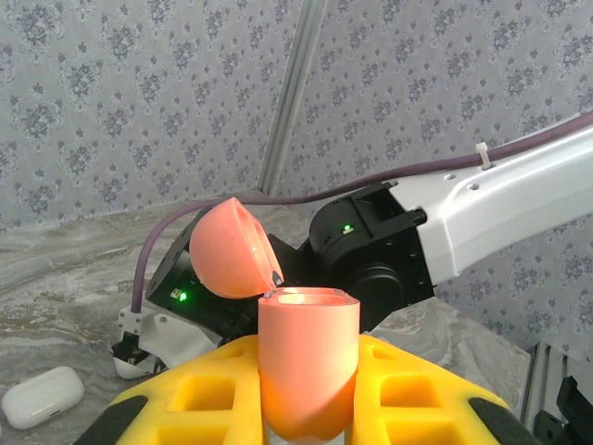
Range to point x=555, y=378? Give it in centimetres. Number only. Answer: 60.6
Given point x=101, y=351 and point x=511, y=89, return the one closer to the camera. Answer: point x=101, y=351
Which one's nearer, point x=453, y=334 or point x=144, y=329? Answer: point x=144, y=329
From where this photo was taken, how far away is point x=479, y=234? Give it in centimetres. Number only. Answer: 22.4
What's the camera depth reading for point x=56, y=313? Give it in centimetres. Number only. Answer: 43.7
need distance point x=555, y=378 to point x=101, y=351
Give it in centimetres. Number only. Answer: 69.4
